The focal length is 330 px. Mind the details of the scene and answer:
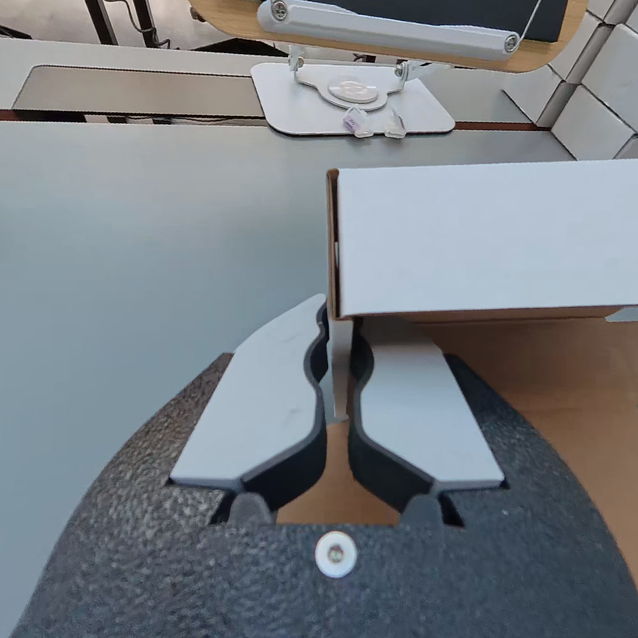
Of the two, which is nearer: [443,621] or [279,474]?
[443,621]

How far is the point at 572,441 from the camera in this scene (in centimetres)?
16.4

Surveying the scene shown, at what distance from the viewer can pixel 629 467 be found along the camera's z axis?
15.5cm

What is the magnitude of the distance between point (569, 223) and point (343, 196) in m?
0.06

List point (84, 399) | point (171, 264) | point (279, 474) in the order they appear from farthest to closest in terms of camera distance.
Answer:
1. point (171, 264)
2. point (84, 399)
3. point (279, 474)

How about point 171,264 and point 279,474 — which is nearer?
point 279,474

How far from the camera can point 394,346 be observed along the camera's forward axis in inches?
3.73

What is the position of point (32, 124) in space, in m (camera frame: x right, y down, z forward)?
(-0.256, -0.174, 0.320)

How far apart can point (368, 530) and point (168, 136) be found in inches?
14.98

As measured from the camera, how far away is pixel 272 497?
0.07m

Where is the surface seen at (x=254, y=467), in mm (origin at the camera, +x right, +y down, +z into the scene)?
(-12, 29, 65)

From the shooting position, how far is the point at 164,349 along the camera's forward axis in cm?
20.8

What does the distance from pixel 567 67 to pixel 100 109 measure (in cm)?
50.6

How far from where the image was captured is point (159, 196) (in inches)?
11.13

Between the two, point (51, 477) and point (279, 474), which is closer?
point (279, 474)

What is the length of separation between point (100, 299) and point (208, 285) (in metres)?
0.07

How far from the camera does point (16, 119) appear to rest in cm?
33.6

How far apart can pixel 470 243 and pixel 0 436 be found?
22.9 centimetres

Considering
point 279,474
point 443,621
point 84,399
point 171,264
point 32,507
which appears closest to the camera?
point 443,621

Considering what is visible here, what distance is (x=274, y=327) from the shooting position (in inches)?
4.15

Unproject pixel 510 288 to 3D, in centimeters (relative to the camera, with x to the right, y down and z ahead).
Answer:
(4.7, -0.7, 7.8)

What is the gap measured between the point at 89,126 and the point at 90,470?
0.31 m

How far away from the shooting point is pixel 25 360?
0.645 ft
